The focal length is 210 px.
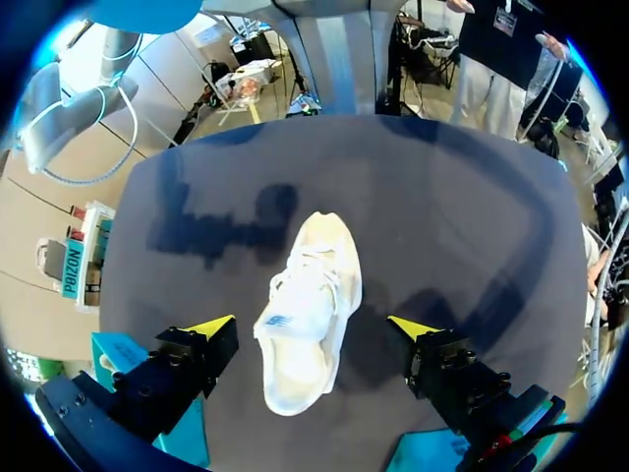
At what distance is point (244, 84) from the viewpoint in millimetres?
1564

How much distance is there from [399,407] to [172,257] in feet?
1.84

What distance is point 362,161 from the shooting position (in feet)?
1.21

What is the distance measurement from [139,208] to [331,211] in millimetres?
643

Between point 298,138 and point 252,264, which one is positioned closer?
point 252,264

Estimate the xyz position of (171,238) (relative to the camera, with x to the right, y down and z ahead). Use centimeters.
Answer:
(-35.1, -0.6, 43.1)

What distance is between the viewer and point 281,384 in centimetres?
21.6

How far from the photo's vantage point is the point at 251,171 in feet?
1.38

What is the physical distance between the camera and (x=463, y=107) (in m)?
0.72

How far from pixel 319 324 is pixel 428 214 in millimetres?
261

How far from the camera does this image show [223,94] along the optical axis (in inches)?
70.05

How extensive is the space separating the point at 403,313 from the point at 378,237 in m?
0.13

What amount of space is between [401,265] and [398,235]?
5.0cm

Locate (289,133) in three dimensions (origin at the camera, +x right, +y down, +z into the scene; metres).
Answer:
(-0.053, -0.247, 0.430)

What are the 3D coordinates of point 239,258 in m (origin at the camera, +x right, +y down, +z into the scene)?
(-0.137, 0.032, 0.371)

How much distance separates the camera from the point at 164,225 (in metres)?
0.45

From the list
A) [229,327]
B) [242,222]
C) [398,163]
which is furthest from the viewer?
[242,222]

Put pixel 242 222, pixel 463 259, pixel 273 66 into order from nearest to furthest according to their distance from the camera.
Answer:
1. pixel 463 259
2. pixel 242 222
3. pixel 273 66

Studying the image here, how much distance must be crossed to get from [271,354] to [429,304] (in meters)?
0.24

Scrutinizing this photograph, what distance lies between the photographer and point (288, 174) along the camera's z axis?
1.301ft

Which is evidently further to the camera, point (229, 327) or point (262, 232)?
point (262, 232)

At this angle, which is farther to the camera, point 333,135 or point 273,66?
point 273,66

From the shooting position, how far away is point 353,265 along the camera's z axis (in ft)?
0.91
